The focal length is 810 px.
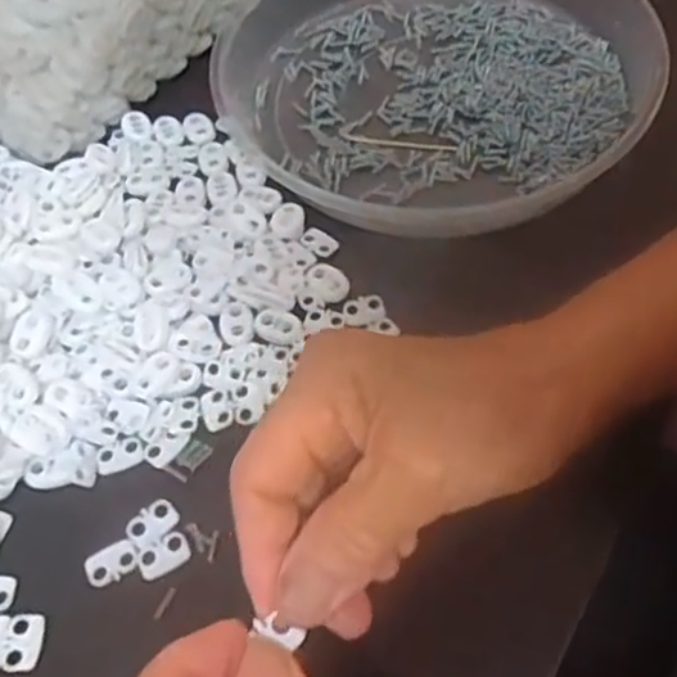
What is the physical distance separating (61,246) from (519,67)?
0.26 m

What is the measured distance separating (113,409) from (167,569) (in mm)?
72

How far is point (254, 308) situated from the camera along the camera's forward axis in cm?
37.3

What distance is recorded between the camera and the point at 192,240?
0.39 meters

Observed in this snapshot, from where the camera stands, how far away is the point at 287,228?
393 mm

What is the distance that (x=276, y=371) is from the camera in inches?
14.14

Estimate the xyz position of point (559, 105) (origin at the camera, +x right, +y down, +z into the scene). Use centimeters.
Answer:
(11.9, -12.6, 41.4)

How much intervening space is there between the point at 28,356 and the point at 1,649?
0.11 meters

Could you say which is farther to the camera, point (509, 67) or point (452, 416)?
point (509, 67)

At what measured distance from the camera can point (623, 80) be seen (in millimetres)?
419

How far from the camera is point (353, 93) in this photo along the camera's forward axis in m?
0.45

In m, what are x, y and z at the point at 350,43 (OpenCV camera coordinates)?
(0.008, -0.177, 0.468)

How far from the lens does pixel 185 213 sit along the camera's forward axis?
405mm

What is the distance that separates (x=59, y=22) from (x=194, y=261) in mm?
149

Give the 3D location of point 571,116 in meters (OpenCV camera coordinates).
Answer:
(0.124, -0.119, 0.409)

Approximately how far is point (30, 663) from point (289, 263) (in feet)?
0.61

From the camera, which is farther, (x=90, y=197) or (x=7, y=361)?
(x=90, y=197)

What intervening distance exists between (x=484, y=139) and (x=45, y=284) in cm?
22.6

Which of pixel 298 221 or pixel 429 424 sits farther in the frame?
pixel 298 221

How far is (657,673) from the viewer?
1.745 ft

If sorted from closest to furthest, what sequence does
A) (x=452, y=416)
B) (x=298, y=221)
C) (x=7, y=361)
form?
(x=452, y=416) < (x=7, y=361) < (x=298, y=221)

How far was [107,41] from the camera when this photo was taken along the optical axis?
0.41 m

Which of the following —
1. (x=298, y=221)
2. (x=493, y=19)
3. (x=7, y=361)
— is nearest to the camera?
(x=7, y=361)
